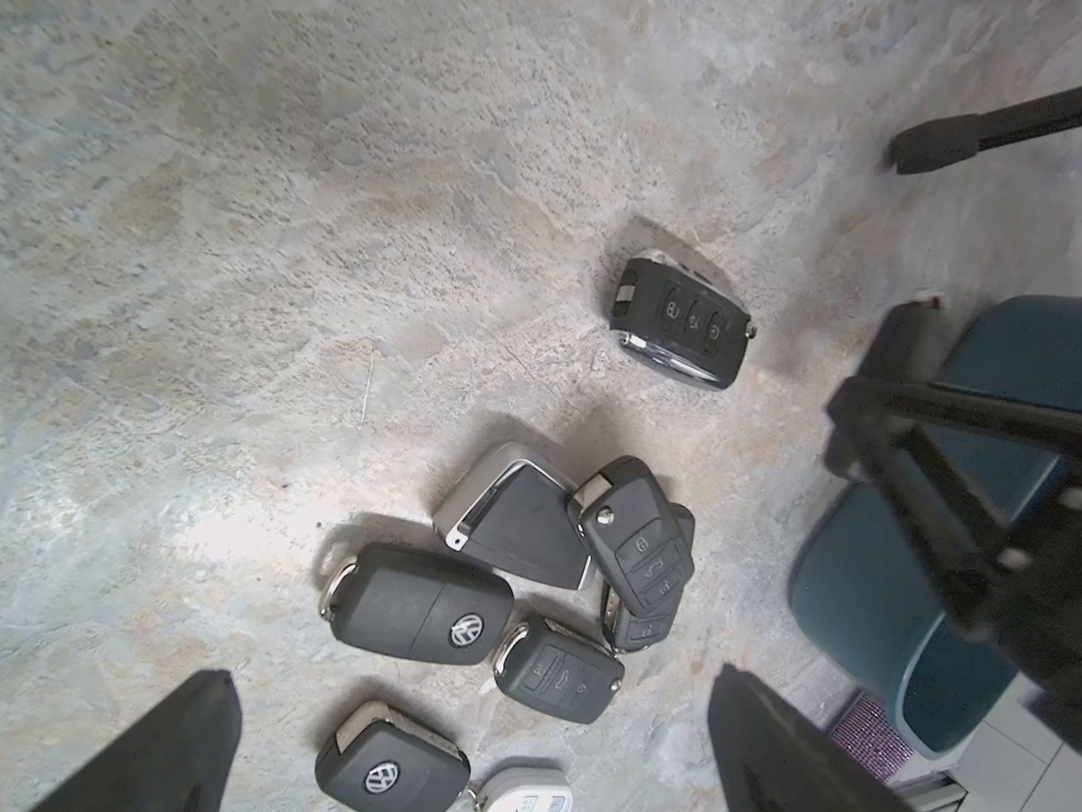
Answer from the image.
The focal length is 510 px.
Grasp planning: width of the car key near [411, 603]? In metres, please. roughly 0.034 metres
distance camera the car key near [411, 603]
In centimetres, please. 16.6 centimetres or so.
